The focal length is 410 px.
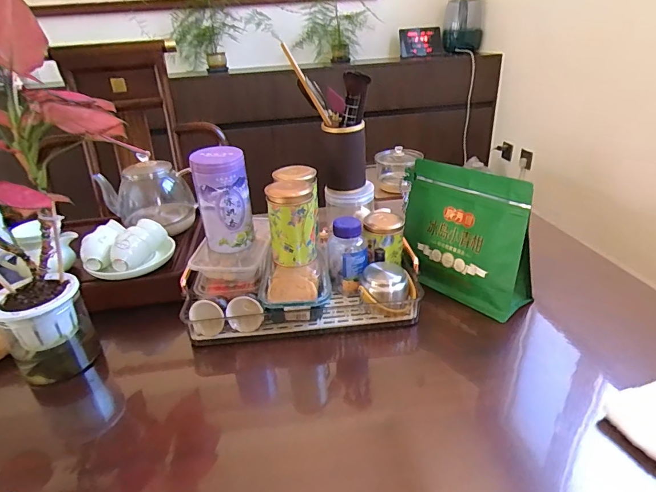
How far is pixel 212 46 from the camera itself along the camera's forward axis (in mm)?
2044

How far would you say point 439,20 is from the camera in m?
2.28

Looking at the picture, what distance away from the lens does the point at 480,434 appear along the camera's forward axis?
2.28 m

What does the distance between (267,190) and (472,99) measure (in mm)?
1841

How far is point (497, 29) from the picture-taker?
201.8 centimetres

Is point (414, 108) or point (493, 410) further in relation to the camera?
point (493, 410)

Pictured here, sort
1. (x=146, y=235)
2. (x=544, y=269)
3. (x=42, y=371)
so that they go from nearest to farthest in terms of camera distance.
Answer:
(x=42, y=371)
(x=146, y=235)
(x=544, y=269)

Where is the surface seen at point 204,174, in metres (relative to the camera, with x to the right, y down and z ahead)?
(-0.187, -0.109, 0.617)

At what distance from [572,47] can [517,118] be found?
14.47 inches

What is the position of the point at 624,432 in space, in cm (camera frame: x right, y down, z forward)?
(31.8, 20.0, 43.8)

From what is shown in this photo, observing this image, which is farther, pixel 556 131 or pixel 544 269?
pixel 556 131

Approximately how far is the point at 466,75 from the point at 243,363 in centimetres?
191.2

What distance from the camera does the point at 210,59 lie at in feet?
7.00

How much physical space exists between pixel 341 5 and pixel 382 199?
4.241 ft

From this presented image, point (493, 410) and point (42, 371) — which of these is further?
point (493, 410)

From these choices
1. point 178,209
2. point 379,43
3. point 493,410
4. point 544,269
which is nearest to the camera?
point 178,209

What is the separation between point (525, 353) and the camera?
2.18 metres

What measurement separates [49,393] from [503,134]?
7.033 ft

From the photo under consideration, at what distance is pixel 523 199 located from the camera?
58.2 cm

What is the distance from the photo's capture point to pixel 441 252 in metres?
0.69

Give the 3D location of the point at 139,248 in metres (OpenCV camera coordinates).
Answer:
(-0.327, 0.004, 0.709)

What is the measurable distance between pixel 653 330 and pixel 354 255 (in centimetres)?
73.0

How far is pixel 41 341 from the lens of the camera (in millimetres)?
542
